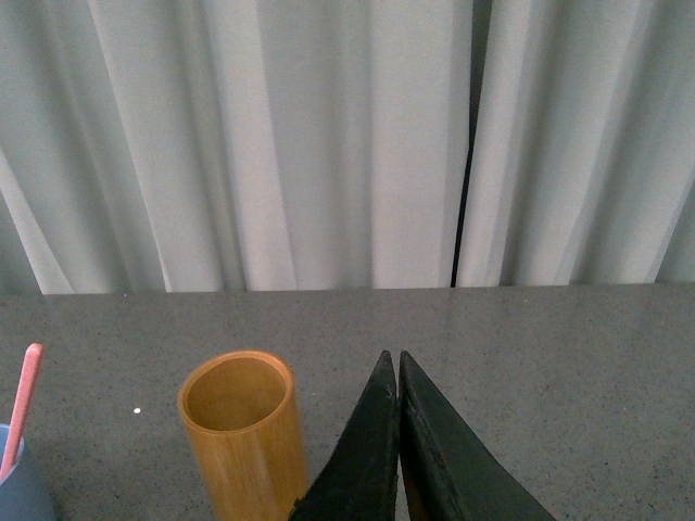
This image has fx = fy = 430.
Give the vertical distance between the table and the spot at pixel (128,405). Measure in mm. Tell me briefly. Its height is 0 millimetres.
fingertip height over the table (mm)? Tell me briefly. I'd estimate 284 millimetres.
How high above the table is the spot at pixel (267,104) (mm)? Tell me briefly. It's 274 millimetres up.
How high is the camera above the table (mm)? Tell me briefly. It's 352 millimetres up.
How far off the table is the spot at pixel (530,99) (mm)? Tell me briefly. It's 270 millimetres up.
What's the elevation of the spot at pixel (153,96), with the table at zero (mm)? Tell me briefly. Its height is 287 millimetres.
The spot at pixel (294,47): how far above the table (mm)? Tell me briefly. It's 335 millimetres up.
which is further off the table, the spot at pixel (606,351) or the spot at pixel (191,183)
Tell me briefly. It's the spot at pixel (191,183).
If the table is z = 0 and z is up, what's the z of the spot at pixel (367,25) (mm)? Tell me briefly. It's 355 millimetres up.
